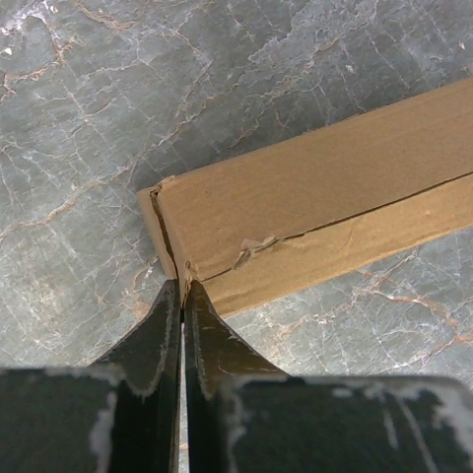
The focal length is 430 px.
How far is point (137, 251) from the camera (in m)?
0.235
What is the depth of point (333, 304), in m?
0.257
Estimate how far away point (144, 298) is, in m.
0.239
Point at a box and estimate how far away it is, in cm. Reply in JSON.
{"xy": [270, 221], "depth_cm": 14.5}
